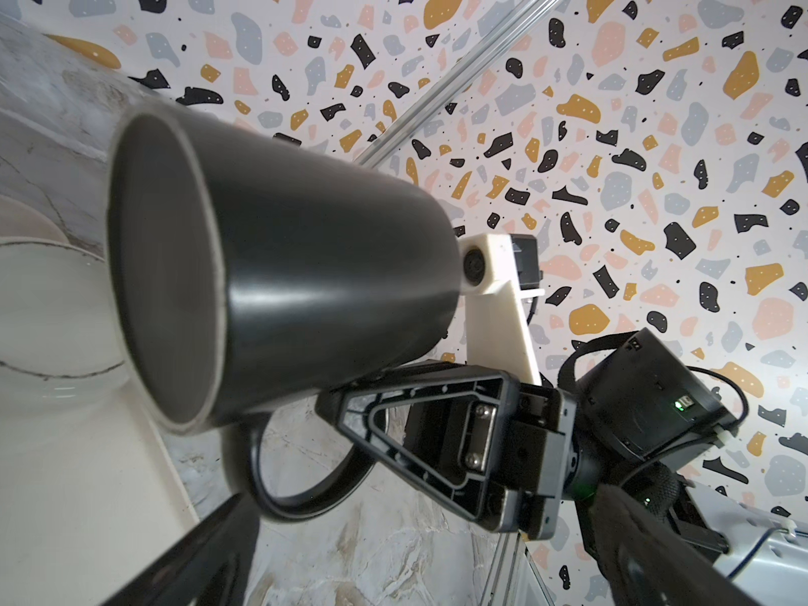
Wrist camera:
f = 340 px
Question: Check whether the black mug near <284, 261> sits less than 18 centimetres away from the jaw tips. Reply YES or NO.
Answer: YES

Question: Is the pale translucent dish near <32, 314> sitting left or right of the fingertips? Answer in a sentence.
Answer: In the photo, the pale translucent dish near <32, 314> is found to the left of the gripper.

Question: Which side of the fingers is the handle near <324, 491> on, and how far over? Answer in a sentence.
Answer: Measured left/right from the fingertips, the handle near <324, 491> sits 3.9 centimetres left.

Question: What's the z-distance of the pale translucent dish near <32, 314> from the camera? Answer in a sentence.
Answer: The pale translucent dish near <32, 314> appears at a camera distance of 15.3 centimetres.

